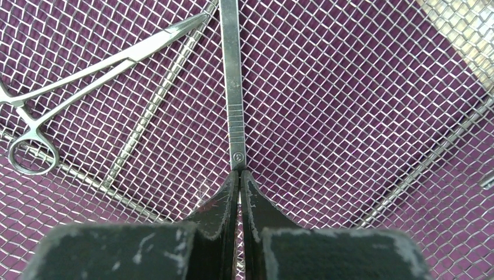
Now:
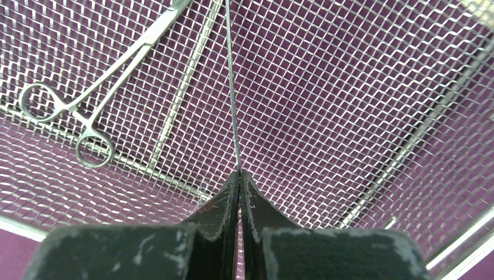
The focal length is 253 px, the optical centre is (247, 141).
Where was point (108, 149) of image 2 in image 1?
[54, 157]
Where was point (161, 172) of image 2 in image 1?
[117, 192]
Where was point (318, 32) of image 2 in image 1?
[315, 65]
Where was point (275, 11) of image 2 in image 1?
[273, 36]
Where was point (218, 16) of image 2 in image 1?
[207, 28]
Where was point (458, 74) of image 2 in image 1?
[450, 131]
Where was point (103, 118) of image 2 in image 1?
[55, 122]
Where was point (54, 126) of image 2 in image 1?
out of view
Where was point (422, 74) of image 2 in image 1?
[415, 126]
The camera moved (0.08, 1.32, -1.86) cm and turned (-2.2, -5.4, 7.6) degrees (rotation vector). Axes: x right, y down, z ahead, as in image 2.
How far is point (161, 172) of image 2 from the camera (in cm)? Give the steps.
In image 1: (117, 192)
Lens distortion: small
With the camera's turn undone = (117, 192) rotated by (2.2, 5.4, -7.6) degrees = (153, 194)
Parallax in y = 194 − 172 = 22 px
Pixels from centre = 194 − 141 = 53 px
Depth = (focal length × move down − pixels from centre × move ahead) ÷ parallax = (253 × 1.32 − 53 × (-1.86)) ÷ 22 = (333.96 − (-98.58)) ÷ 22 = 432.54 ÷ 22 = 19.7 cm
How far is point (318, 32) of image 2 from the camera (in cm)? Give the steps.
In image 1: (315, 65)
Lens distortion: small
With the camera's turn undone = (315, 65) rotated by (2.2, 5.4, -7.6) degrees = (330, 42)
Parallax in x = 330 − 318 = 12 px
Pixels from centre = 330 − 247 = 83 px
Depth = (focal length × move right − pixels from centre × move ahead) ÷ parallax = (253 × 0.08 − 83 × (-1.86)) ÷ 12 = (20.24 − (-154.38)) ÷ 12 = 174.62 ÷ 12 = 14.6 cm
